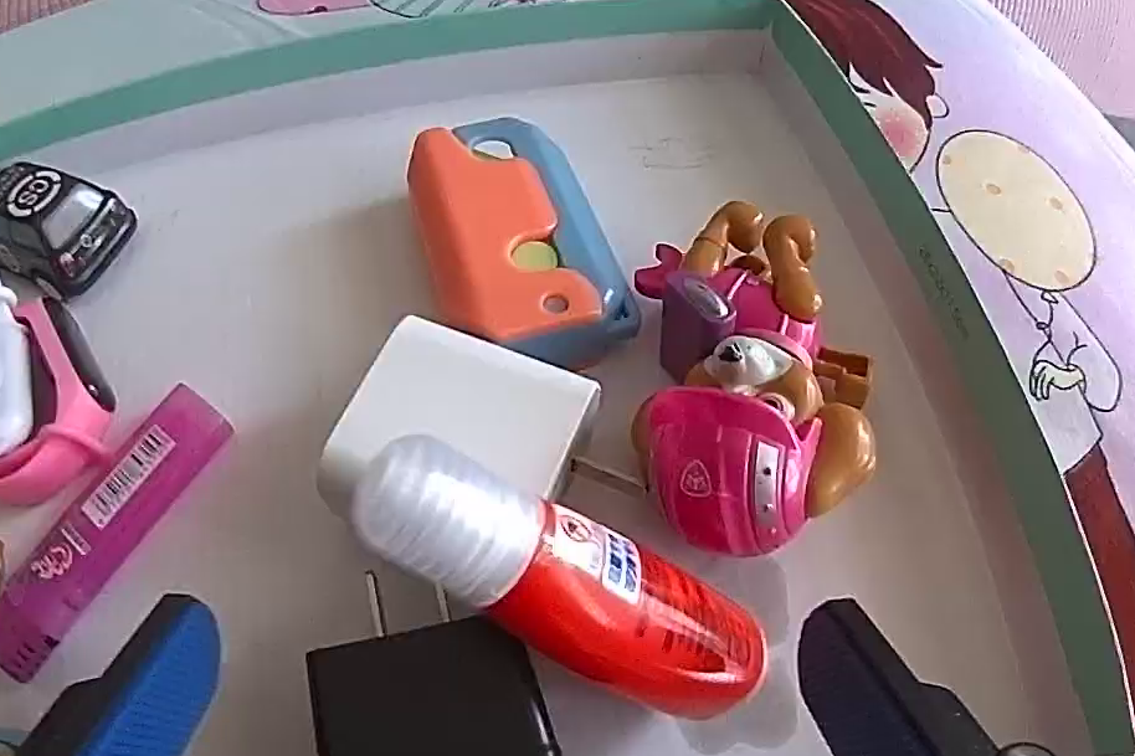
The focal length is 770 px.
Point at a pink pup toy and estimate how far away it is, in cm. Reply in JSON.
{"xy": [750, 392], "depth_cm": 13.3}
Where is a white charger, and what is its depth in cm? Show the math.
Location: (457, 406)
Edge pixels: (348, 404), (559, 482)
Span in the image = √((559 − 348)² + (482 − 404)²) = 225 px
Real span ≈ 4.2 cm
Depth = focal length × real span ÷ span in the image = 770 × 4.2 ÷ 225 = 14.4 cm
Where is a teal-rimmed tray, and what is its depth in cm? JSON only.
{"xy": [923, 525], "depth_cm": 15.0}
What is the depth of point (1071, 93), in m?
0.238
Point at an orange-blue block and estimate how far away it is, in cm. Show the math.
Location: (514, 238)
Edge pixels: (427, 274), (594, 217)
Span in the image = √((594 − 427)² + (274 − 217)²) = 176 px
Real span ≈ 4.1 cm
Depth = focal length × real span ÷ span in the image = 770 × 4.1 ÷ 176 = 17.9 cm
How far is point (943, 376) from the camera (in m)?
0.161
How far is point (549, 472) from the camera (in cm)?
13.5
